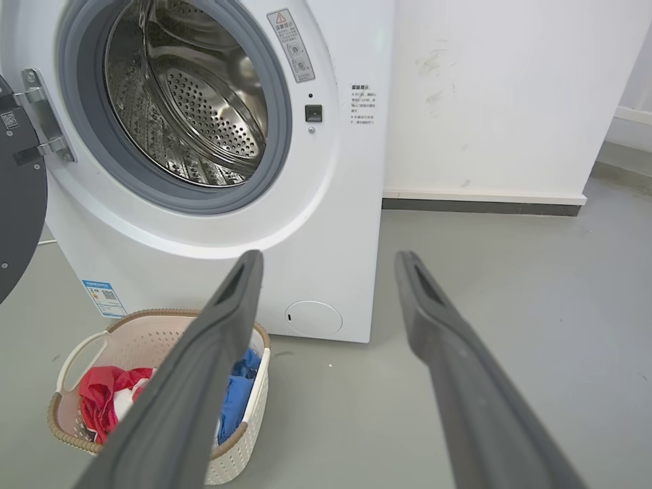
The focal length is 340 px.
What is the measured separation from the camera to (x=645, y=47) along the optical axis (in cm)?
113.1

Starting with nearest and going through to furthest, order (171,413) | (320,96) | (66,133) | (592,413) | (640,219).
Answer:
(171,413), (320,96), (66,133), (592,413), (640,219)

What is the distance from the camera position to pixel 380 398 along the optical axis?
2.040 ft

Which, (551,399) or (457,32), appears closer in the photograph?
(551,399)

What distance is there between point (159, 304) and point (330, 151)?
19.16 inches

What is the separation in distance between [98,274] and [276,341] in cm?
38.2

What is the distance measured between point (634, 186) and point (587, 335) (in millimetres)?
897

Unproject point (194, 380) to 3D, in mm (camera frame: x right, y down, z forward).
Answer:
(-28, 28, 70)

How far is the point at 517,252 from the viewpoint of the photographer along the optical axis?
950 mm

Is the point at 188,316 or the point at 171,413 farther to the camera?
the point at 188,316

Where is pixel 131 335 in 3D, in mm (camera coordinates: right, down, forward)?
(-353, 165, 600)

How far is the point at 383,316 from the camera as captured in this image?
776mm

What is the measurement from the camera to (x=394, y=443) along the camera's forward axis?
557mm

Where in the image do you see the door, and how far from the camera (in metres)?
(19,223), 0.469 metres

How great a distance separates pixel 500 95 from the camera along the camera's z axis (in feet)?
2.982

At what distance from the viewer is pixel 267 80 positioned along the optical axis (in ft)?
1.385

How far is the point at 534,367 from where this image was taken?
2.182 feet

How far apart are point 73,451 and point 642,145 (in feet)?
6.590
